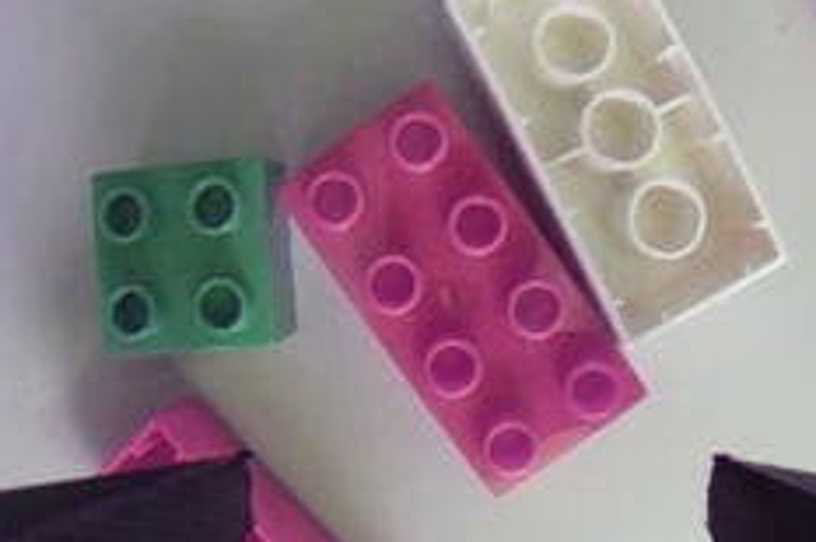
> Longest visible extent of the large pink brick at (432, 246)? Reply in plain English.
The estimated length of the large pink brick at (432, 246) is 6.1 cm.
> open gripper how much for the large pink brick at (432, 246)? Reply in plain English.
The large pink brick at (432, 246) has a width of 3.0 cm.
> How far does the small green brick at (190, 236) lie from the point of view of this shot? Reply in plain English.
The estimated depth of the small green brick at (190, 236) from the camera is 12.5 cm.
